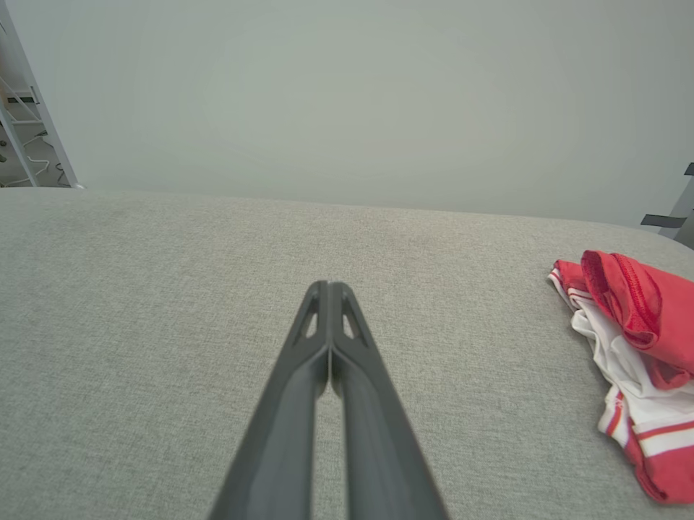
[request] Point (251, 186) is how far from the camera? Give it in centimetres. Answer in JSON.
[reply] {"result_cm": 70.2}
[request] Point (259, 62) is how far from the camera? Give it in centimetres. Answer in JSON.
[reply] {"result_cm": 56.5}
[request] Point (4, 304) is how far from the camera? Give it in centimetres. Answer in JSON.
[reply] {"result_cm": 27.4}
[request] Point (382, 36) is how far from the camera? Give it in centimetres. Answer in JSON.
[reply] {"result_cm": 52.1}
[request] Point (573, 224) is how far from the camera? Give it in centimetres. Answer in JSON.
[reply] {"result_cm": 45.5}
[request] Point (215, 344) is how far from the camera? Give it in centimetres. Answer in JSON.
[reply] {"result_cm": 25.2}
